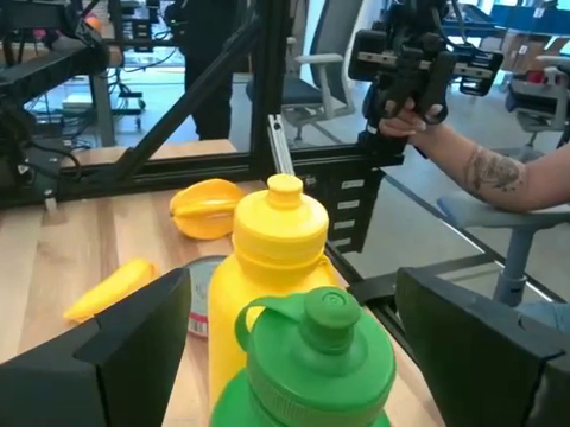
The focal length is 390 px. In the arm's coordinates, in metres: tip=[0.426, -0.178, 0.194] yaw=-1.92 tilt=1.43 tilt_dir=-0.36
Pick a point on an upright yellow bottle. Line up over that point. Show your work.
Upright yellow bottle: pixel (267, 256)
Going straight down, the gripper lands at: (290, 352)
Offset right in the picture ≈ -0.007 m
Offset up in the picture ≈ 0.065 m
Picture right, in the arm's axes = (cos(yaw), sin(yaw)) = (cos(-1.92), sin(-1.92)) = (-0.342, -0.940)
Picture up, in the arm's axes = (-sin(yaw), cos(yaw)) = (0.940, -0.342)
Move = offset right · picture right + offset up · picture up = -0.007 · (-0.342, -0.940) + 0.065 · (0.940, -0.342) = (0.063, -0.016) m
Goal = tip + move = (0.426, -0.178) + (0.063, -0.016) = (0.489, -0.194) m
Distance to move = √(0.063² + (-0.016)²) = 0.065 m
Lined up before the move (within 0.02 m)? 0.065 ≥ 0.02, so no
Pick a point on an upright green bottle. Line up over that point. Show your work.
Upright green bottle: pixel (305, 368)
Going straight down, the gripper lands at: (290, 352)
Offset right in the picture ≈ 0.004 m
Offset up in the picture ≈ -0.003 m
Picture right, in the arm's axes = (cos(yaw), sin(yaw)) = (cos(-1.92), sin(-1.92)) = (-0.342, -0.940)
Picture up, in the arm's axes = (-sin(yaw), cos(yaw)) = (0.940, -0.342)
Move = offset right · picture right + offset up · picture up = 0.004 · (-0.342, -0.940) + (-0.003) · (0.940, -0.342) = (-0.004, -0.003) m
Goal = tip + move = (0.426, -0.178) + (-0.004, -0.003) = (0.422, -0.181) m
Distance to move = √((-0.004)² + (-0.003)²) = 0.005 m
Lined up before the move (within 0.02 m)? 0.005 < 0.02, so yes
